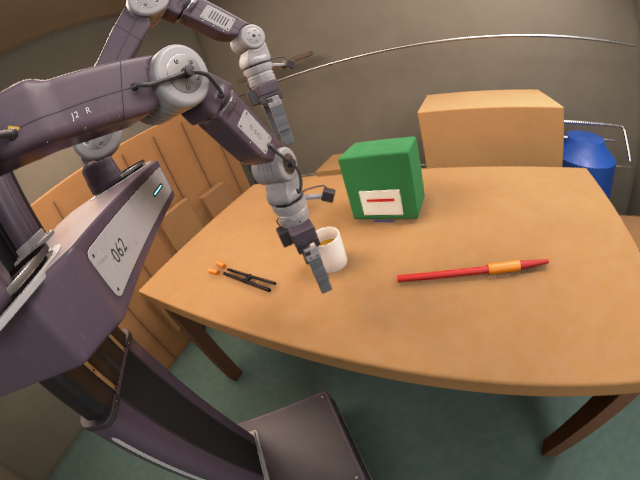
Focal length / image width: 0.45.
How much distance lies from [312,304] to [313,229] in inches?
9.38

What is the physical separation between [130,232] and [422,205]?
2.776 ft

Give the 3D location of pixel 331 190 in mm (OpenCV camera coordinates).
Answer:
(22, -96, 547)

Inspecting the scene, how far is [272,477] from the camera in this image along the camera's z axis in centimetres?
71.9

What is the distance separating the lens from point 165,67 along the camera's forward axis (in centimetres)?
25.1

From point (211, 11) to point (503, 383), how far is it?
916mm

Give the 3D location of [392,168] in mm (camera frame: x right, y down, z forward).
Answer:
(206, -203, 775)

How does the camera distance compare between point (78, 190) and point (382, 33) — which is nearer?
point (78, 190)

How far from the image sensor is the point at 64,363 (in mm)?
157

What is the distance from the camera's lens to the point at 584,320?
382 mm

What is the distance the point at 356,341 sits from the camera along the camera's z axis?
0.563 m

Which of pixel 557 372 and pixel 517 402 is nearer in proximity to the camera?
pixel 557 372

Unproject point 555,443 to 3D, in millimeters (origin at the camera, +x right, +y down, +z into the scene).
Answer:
(787, 680, 544)

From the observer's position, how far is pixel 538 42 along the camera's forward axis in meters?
1.061

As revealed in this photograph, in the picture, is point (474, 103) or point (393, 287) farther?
point (474, 103)

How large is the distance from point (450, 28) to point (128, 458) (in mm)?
3178

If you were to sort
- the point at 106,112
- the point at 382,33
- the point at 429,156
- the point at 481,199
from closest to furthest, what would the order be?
the point at 106,112
the point at 481,199
the point at 429,156
the point at 382,33

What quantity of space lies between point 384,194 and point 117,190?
0.701 m

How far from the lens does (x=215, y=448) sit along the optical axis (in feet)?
1.912

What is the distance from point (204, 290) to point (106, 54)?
2.434ft

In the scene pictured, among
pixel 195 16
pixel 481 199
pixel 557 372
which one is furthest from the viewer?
pixel 481 199

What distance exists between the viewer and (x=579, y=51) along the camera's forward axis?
0.936 metres

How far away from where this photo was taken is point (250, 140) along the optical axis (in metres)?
0.416
